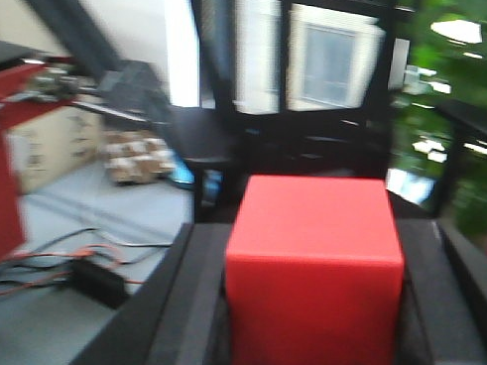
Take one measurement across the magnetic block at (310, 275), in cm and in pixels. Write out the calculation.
Actual size ≈ 2.9 cm
Edge pixels: (225, 275), (403, 275)
Apparent size = 403 − 225 = 178 px
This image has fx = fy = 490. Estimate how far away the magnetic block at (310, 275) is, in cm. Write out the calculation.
Depth = focal length × actual size ÷ apparent size = 490 × 2.9 ÷ 178 = 8.0 cm
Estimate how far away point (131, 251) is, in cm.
160.5
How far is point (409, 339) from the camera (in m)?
0.077
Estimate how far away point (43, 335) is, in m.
1.288
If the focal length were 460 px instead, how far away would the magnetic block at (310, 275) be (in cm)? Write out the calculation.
Depth = focal length × actual size ÷ apparent size = 460 × 2.9 ÷ 178 = 7.5 cm
